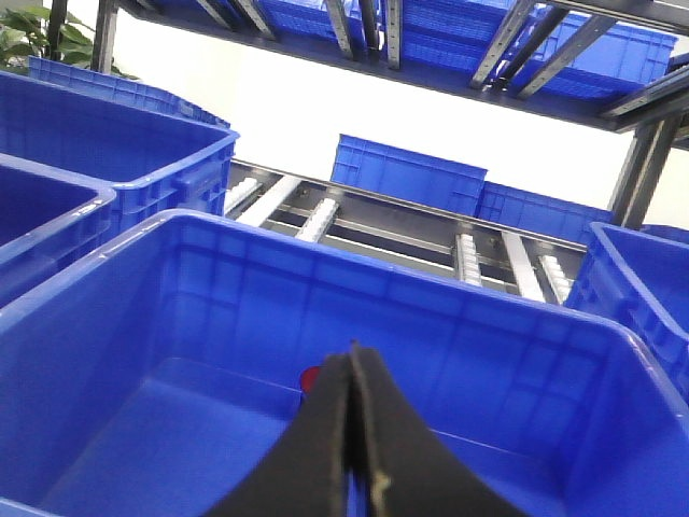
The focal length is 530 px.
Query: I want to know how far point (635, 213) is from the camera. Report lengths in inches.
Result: 54.3 in.
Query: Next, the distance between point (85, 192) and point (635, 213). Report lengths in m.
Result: 1.337 m.
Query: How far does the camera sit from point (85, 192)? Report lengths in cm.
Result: 46.3 cm.
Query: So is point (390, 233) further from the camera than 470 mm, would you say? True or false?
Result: True.
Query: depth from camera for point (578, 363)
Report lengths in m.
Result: 0.447 m.
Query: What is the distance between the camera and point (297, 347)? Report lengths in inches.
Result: 19.3 in.
